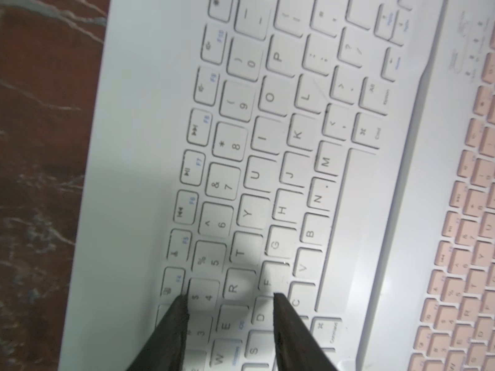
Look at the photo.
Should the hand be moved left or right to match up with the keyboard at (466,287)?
right

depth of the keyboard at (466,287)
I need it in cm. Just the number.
11.6

